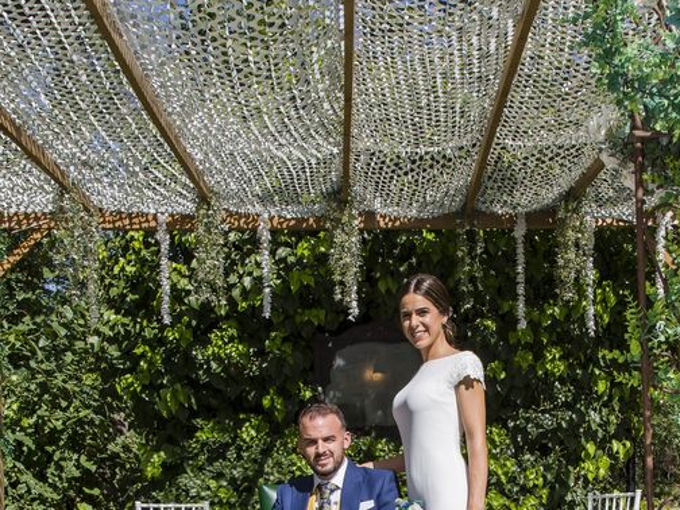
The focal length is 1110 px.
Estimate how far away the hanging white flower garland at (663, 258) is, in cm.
415.2
